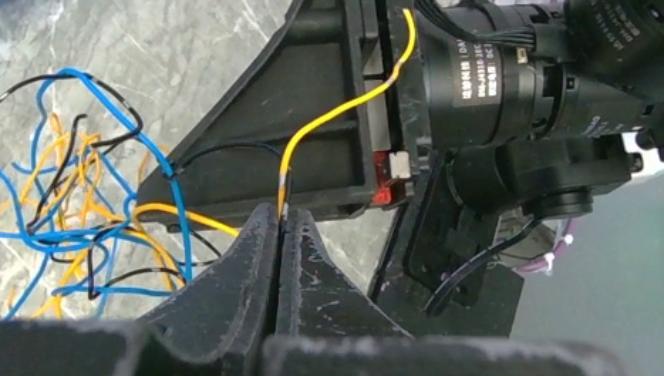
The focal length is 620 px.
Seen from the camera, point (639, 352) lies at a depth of 57 cm.
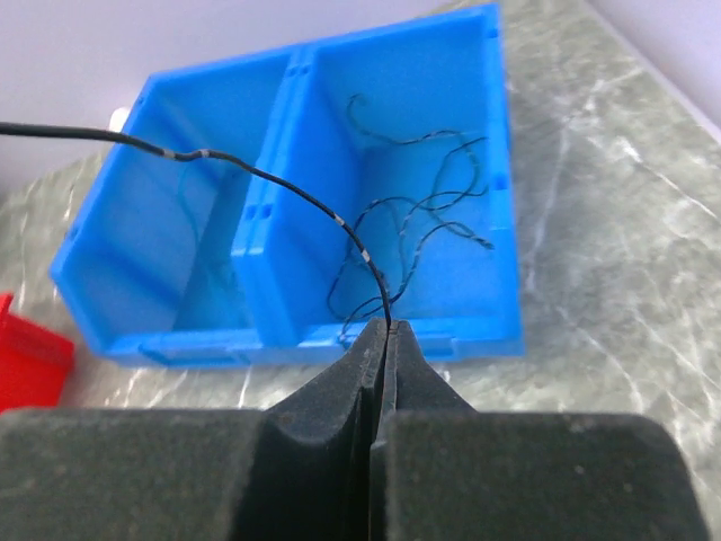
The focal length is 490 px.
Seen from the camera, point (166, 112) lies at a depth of 45 cm.
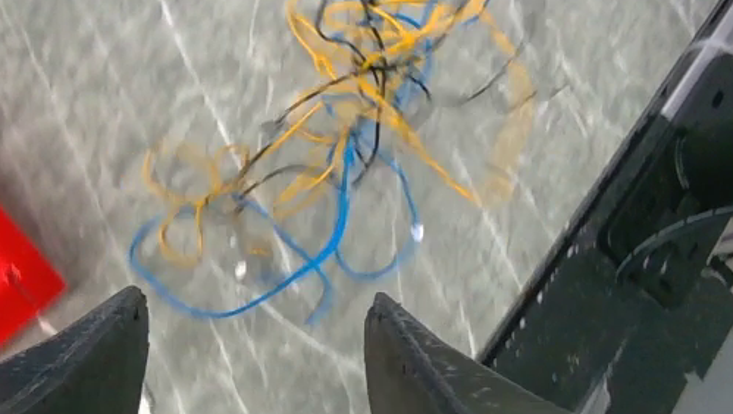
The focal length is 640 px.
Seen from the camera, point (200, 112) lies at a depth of 34 cm.
